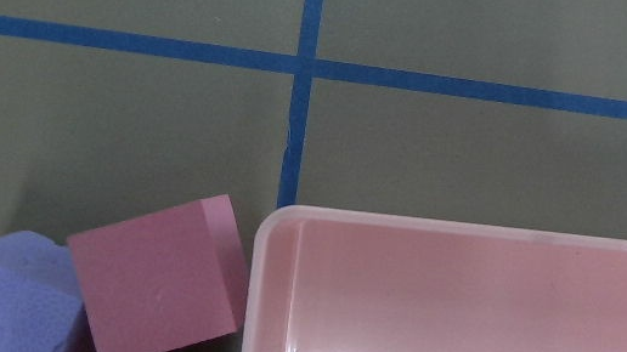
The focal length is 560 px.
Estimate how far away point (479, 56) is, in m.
0.312
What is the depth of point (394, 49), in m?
0.309
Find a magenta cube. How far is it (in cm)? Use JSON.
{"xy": [156, 278], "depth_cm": 24.4}
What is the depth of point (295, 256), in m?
0.302
